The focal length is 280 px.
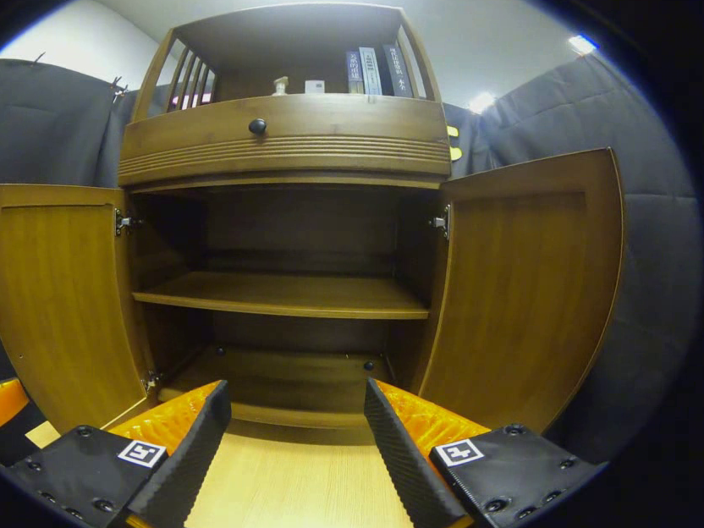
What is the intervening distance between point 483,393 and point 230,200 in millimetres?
750

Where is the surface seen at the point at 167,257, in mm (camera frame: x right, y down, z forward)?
(-415, -20, 509)

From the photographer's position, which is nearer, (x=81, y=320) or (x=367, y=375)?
(x=81, y=320)

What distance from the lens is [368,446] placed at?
490mm

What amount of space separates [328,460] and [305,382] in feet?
0.797

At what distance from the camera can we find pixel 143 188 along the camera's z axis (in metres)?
0.353

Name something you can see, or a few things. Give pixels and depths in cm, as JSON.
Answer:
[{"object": "bare bottom board", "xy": [279, 380], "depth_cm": 61.6}, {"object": "dark knob", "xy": [257, 125], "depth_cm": 32.7}]

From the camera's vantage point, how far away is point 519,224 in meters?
0.223

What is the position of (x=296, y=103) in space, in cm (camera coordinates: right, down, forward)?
(-7.0, -28.0, 34.1)

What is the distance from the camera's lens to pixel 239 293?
1.540 ft

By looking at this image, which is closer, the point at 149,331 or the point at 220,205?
the point at 149,331

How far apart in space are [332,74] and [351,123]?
1.494 ft

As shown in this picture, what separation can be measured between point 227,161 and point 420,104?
32.2 cm

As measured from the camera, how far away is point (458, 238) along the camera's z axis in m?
0.346

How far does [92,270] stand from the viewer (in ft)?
0.917

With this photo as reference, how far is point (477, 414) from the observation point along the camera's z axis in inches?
9.73

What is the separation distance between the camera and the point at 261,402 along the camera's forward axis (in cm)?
50.9

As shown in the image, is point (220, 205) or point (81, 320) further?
point (220, 205)
